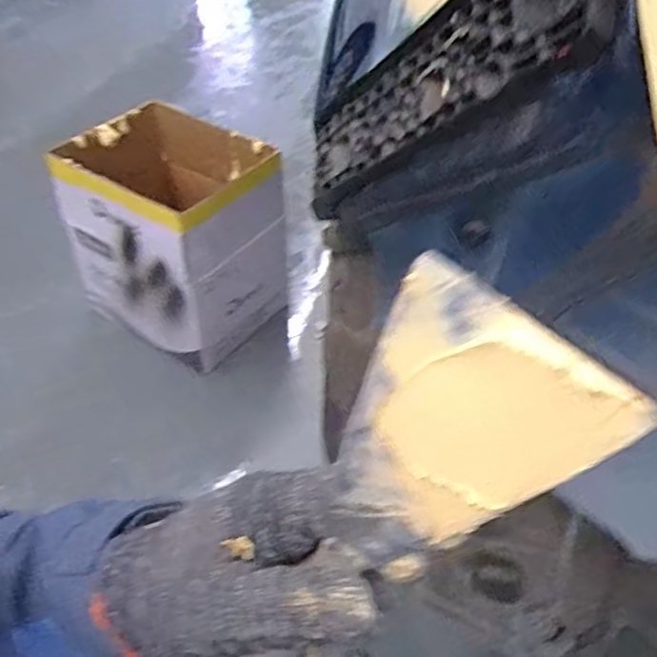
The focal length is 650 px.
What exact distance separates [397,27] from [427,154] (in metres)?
0.091

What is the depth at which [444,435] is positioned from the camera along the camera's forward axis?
22.7 cm

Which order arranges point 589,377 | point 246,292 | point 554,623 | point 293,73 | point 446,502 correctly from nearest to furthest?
point 589,377 < point 446,502 < point 554,623 < point 246,292 < point 293,73

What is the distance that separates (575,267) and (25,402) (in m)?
1.184

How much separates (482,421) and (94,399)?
1198 millimetres

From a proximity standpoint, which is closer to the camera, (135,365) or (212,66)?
(135,365)

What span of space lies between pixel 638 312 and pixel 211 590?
0.281m

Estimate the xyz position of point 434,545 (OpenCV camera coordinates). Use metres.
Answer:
(0.040, 0.082, 0.246)

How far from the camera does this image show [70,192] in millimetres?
1165

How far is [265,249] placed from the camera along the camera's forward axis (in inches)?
49.10

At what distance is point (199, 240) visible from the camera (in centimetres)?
119.4

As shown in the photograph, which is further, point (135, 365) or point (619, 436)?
point (135, 365)

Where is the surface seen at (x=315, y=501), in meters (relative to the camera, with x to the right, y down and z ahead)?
(-0.005, 0.066, 0.247)

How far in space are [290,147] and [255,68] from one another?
1.658 ft

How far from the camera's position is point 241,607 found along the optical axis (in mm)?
236

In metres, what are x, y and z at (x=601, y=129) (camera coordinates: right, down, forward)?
(0.141, -0.102, 0.335)

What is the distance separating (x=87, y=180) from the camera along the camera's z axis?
1.134 meters

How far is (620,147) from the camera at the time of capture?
0.332 metres

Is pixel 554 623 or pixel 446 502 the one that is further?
pixel 554 623

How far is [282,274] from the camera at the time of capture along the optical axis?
1.340 meters

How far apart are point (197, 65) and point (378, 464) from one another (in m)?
2.440

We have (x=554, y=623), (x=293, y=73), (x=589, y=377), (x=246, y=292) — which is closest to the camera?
(x=589, y=377)

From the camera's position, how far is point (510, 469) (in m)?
0.226
